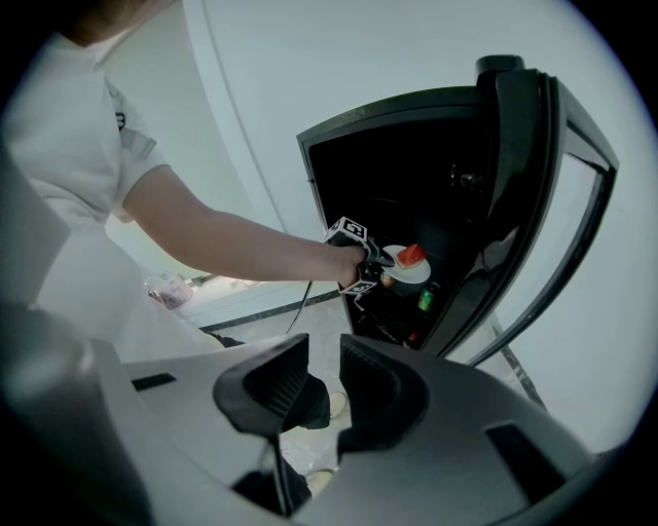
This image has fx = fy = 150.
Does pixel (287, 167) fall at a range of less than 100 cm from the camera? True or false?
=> true
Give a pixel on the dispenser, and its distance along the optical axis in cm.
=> I can't see the dispenser here.
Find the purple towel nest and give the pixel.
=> This image doesn't seem to have a purple towel nest in it.
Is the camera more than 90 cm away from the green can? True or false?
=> false
